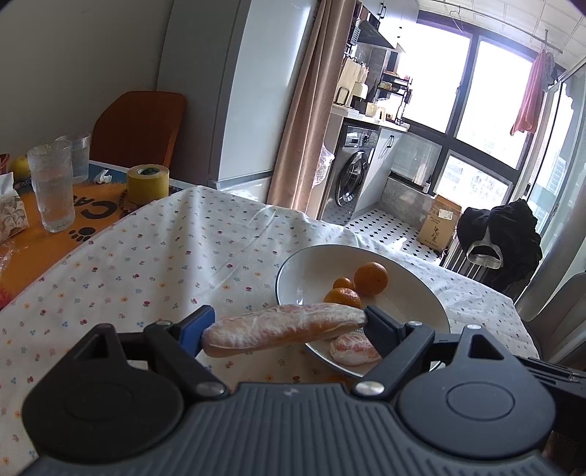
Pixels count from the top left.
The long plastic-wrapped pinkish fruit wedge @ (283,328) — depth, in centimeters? It's about 12.2 centimeters away.
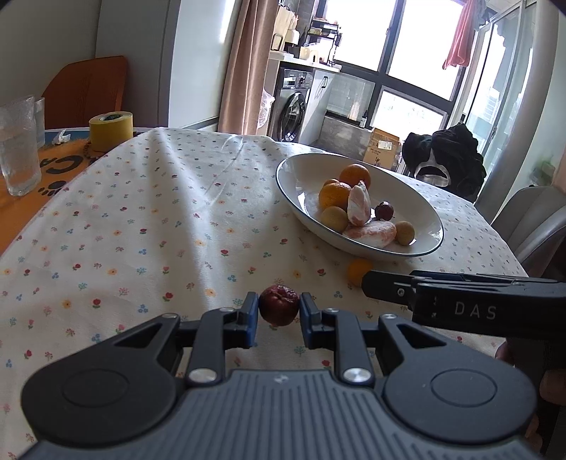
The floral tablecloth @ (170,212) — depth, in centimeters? It's about 24.0 centimeters away.
